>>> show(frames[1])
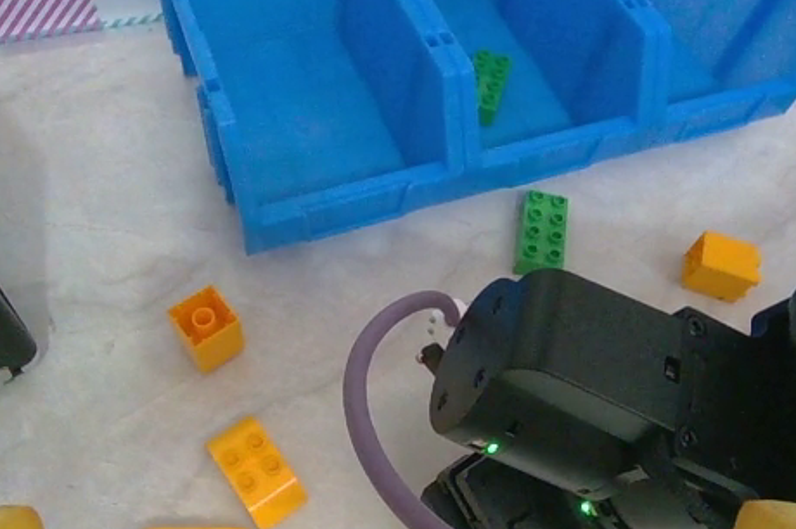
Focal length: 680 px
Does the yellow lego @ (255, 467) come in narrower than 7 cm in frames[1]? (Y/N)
Y.
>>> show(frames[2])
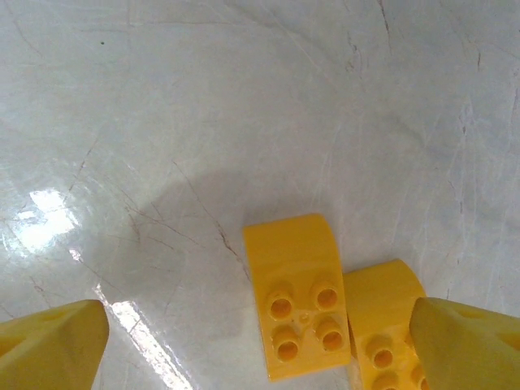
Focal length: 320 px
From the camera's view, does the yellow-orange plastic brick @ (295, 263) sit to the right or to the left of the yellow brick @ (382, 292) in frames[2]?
Left.
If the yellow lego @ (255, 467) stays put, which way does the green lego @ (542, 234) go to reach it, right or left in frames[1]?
Left.
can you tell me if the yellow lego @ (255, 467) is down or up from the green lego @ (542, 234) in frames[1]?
Down.
